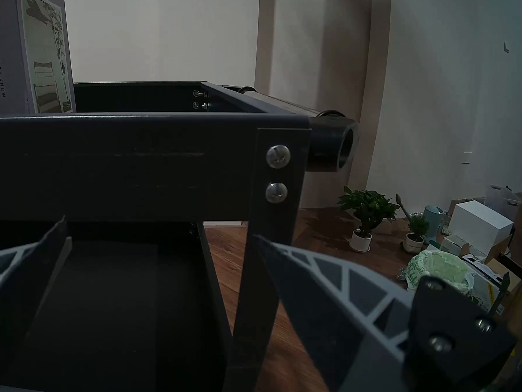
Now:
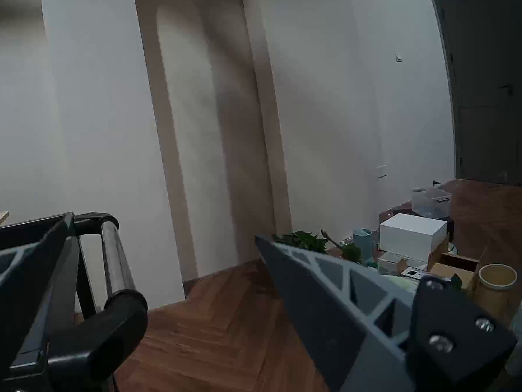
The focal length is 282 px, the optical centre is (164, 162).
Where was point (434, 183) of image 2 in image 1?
[507, 188]
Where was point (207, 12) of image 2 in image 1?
out of view
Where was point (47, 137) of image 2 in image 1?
[141, 38]
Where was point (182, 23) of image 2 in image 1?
out of view
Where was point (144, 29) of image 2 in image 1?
out of view
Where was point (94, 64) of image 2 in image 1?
out of view
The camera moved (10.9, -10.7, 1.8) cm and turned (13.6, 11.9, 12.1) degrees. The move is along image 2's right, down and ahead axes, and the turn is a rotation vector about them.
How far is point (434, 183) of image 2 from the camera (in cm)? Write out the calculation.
Match in image 1: (507, 188)
Lens distortion: too large to triangulate
Estimated depth ≈ 255.7 cm
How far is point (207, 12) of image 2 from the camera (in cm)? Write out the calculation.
Match in image 1: out of view, so can't triangulate
Estimated depth ≈ 179.8 cm
